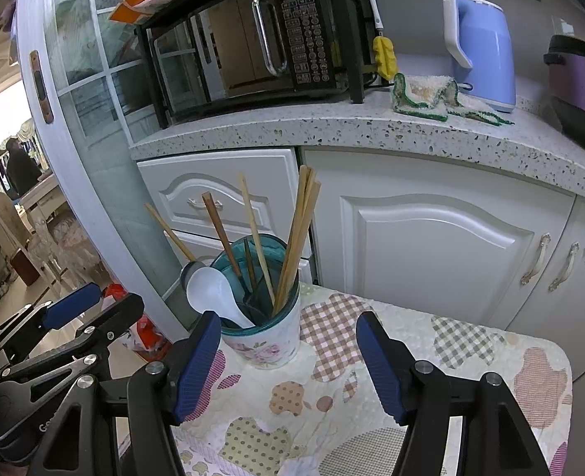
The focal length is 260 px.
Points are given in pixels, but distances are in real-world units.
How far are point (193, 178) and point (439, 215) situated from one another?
0.464m

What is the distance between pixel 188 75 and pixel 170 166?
432mm

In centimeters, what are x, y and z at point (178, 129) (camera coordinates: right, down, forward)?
(-25.8, -25.1, 50.8)

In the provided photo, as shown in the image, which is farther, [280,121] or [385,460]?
[280,121]

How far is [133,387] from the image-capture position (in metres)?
0.059

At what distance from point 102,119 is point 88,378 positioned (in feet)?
2.340

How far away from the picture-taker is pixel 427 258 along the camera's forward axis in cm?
38.5

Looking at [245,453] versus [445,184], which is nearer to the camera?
[245,453]

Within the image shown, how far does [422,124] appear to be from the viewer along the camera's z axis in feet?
0.827

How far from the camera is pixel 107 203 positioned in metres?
0.559

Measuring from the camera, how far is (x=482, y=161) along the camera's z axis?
0.236 meters

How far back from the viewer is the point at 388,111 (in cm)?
30.8

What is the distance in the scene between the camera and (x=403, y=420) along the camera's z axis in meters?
0.060

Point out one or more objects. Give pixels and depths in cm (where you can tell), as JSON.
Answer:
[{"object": "patterned cloth", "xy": [365, 404], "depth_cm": 25.3}, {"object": "white spoon", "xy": [215, 293], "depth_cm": 28.0}, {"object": "blue kettle", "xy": [483, 47]}]

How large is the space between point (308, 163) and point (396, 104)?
162 millimetres

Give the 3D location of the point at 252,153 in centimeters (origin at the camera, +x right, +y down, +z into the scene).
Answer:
(-6.4, -13.6, 39.3)

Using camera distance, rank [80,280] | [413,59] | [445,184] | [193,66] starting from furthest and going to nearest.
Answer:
[80,280]
[193,66]
[413,59]
[445,184]

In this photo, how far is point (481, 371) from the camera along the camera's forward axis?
0.240m
